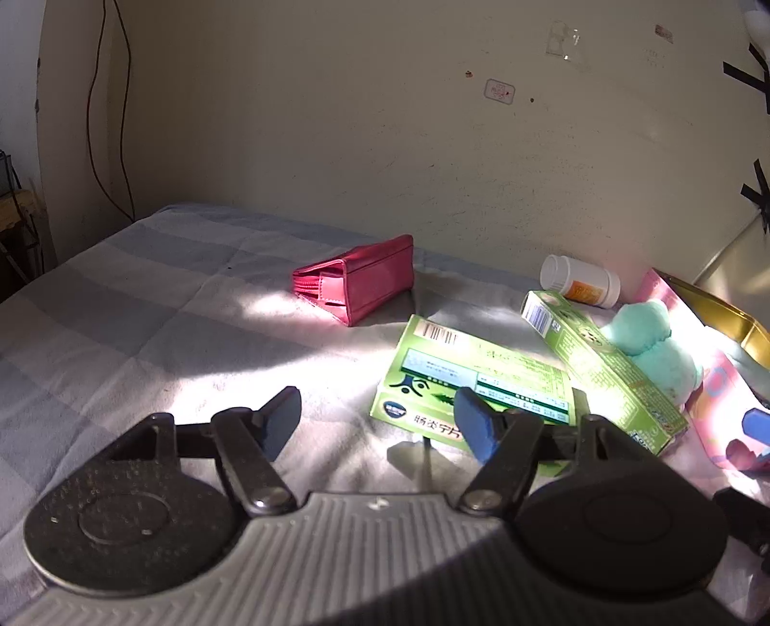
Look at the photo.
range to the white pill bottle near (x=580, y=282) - 38.2 cm
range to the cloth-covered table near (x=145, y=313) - 24.7 cm
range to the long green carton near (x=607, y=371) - 23.5 cm
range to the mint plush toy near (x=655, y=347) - 23.7 cm
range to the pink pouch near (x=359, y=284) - 27.8 cm
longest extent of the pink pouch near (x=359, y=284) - 10.1 cm
